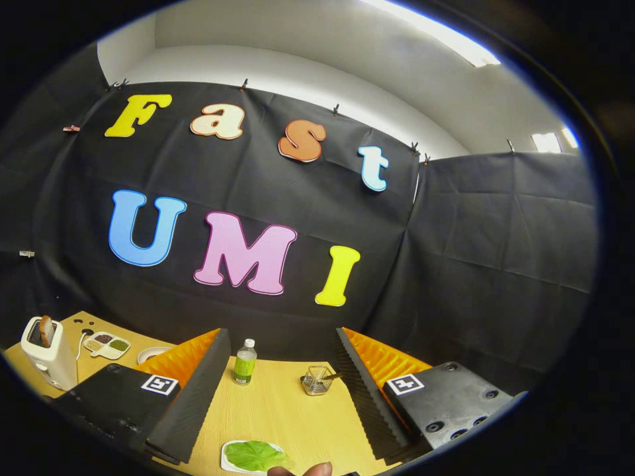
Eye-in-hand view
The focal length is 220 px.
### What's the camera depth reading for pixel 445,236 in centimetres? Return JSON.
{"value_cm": 89.9}

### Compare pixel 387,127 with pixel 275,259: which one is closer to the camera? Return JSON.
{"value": "pixel 275,259"}

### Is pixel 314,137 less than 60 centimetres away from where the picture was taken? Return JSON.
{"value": false}

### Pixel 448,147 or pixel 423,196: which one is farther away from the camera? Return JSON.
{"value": "pixel 448,147"}

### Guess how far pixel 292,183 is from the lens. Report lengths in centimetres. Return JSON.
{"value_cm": 83.3}

